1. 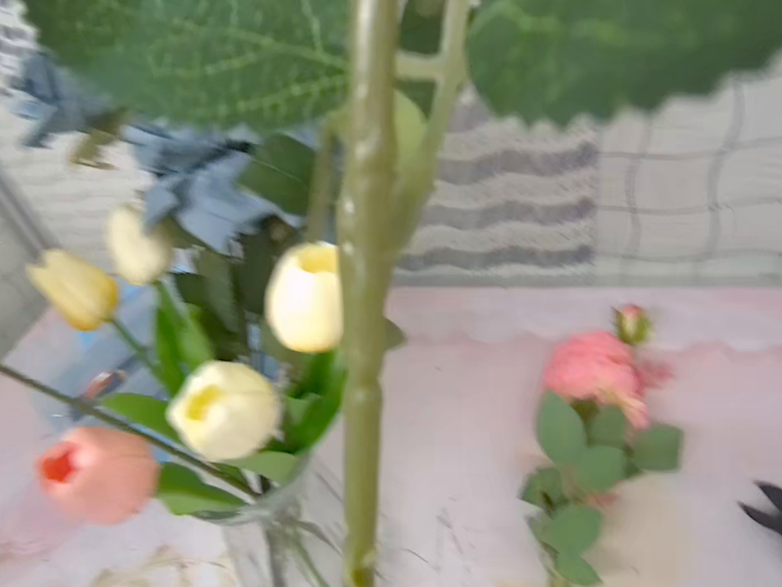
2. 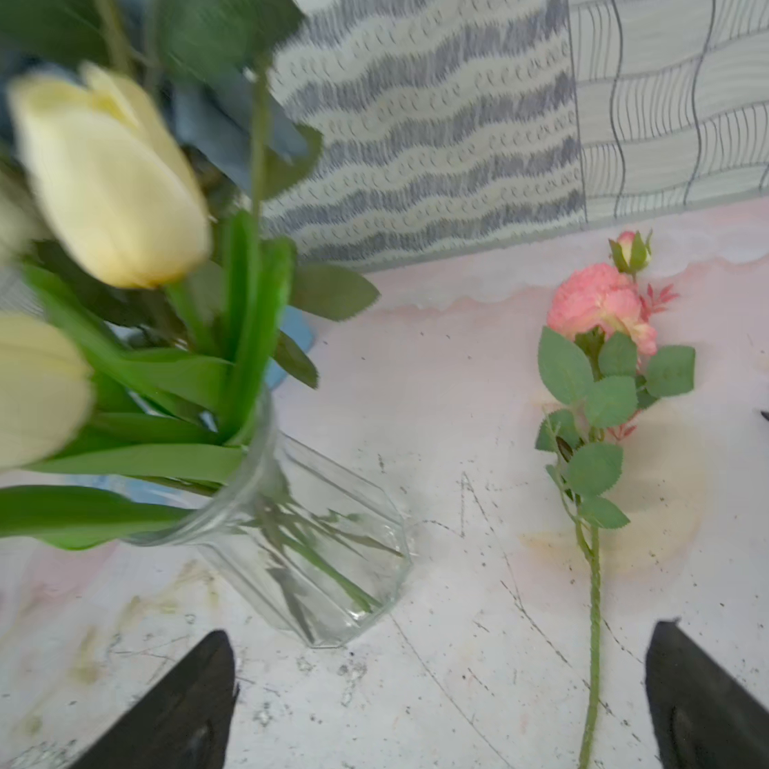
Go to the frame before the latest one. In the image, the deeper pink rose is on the right.
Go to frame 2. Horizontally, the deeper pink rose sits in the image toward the right.
